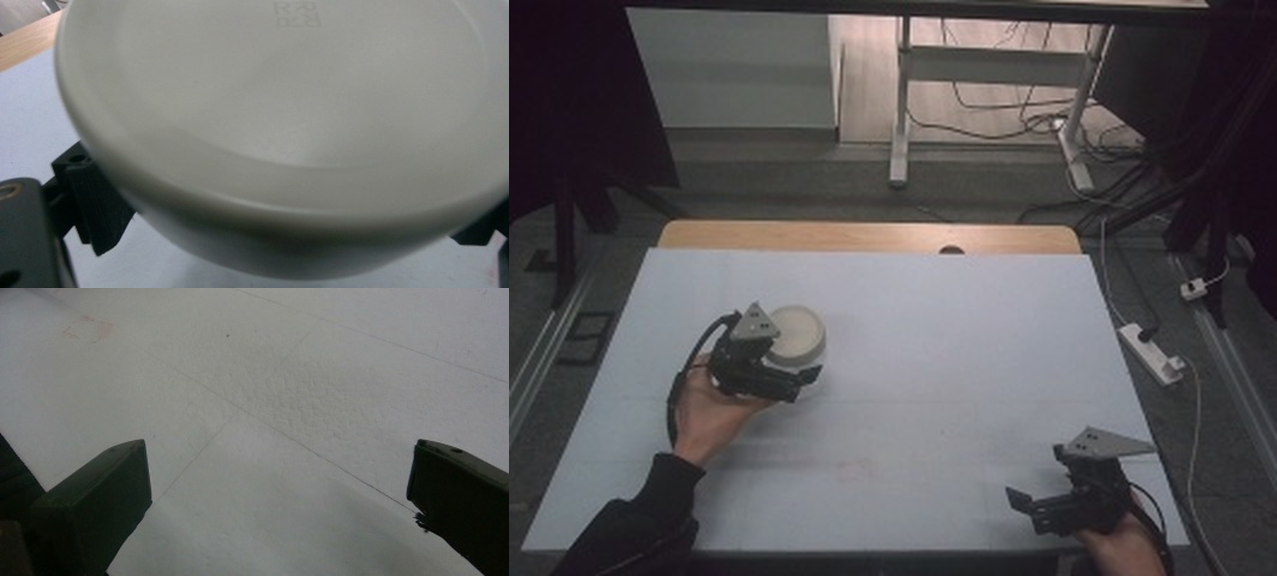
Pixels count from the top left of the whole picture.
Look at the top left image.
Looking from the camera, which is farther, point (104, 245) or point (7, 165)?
point (7, 165)

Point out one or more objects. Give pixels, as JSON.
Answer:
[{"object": "bowl", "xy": [282, 131]}]

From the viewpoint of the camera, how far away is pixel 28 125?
20.8cm

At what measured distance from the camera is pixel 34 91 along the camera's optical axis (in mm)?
227

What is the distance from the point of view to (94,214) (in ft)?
0.241

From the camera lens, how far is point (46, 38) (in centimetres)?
28.3

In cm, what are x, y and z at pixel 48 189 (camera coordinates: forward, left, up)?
(7.2, 5.8, -1.3)

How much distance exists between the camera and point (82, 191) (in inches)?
2.78

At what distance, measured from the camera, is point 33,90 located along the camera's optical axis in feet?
0.748

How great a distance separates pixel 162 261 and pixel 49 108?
0.543 feet

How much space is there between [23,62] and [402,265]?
0.355 metres

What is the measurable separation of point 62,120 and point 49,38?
0.138 metres

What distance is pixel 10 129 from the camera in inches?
8.10

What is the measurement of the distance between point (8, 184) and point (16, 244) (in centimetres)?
2.7

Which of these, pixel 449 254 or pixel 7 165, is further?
pixel 7 165

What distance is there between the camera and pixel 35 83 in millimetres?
233

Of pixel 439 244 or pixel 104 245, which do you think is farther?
pixel 439 244

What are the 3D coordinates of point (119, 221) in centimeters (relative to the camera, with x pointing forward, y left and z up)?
(8.1, 4.2, -2.4)
